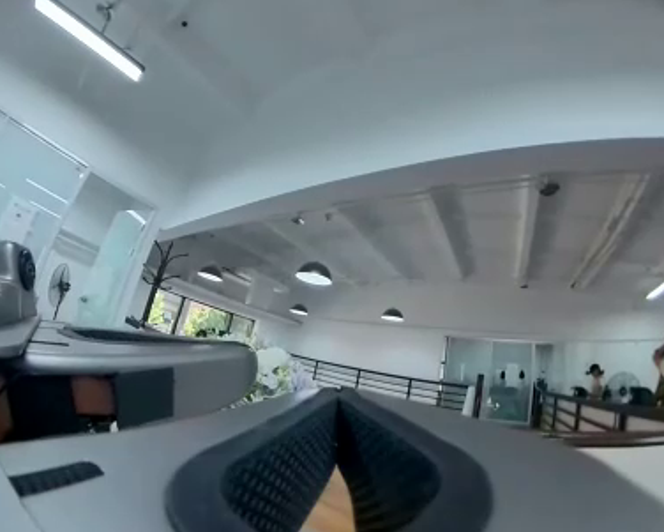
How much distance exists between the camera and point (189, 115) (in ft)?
9.440

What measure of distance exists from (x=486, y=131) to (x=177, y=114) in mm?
3441

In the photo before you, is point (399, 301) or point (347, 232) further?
point (399, 301)

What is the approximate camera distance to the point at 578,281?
451.6 centimetres

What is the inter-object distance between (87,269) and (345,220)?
4100 mm

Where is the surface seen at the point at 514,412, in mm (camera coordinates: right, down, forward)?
(4438, 3590, 5289)

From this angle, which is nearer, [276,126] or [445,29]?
[445,29]

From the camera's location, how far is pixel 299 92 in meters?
2.377

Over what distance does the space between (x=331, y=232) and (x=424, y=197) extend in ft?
7.017

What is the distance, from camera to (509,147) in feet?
3.327

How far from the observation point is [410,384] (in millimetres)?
6187

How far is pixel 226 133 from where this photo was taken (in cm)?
302.1

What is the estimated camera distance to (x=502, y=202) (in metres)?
3.506

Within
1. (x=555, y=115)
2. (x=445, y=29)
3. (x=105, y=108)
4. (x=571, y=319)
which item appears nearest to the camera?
(x=555, y=115)

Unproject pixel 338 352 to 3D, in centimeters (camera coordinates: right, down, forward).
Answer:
(17.6, 250.1, 750.9)

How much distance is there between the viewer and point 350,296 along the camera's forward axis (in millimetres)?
7775

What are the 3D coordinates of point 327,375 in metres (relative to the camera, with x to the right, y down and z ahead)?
(-0.131, 3.170, 7.413)

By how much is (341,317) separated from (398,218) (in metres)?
4.054

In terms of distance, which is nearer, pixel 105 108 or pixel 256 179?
pixel 256 179

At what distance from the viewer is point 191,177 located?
10.575ft

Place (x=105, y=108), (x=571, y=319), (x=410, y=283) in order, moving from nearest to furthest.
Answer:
(x=105, y=108), (x=571, y=319), (x=410, y=283)

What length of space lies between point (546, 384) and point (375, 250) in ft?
17.262

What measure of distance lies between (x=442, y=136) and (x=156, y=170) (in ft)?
11.036
